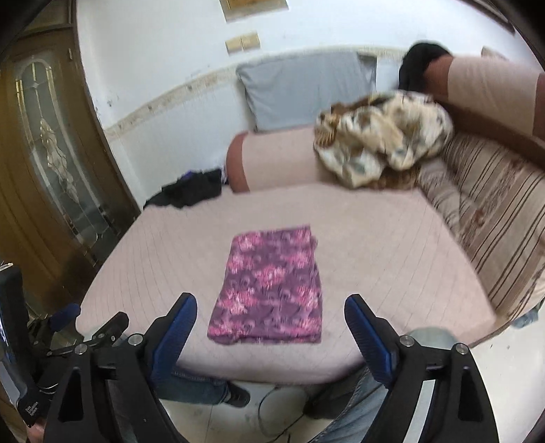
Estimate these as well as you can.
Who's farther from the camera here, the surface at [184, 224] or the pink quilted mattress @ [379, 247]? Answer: the surface at [184, 224]
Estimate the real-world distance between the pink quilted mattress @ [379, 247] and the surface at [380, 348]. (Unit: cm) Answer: 48.1 centimetres
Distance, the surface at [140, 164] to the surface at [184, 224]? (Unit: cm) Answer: 79.8 centimetres
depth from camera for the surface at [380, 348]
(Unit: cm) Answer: 6.7 centimetres
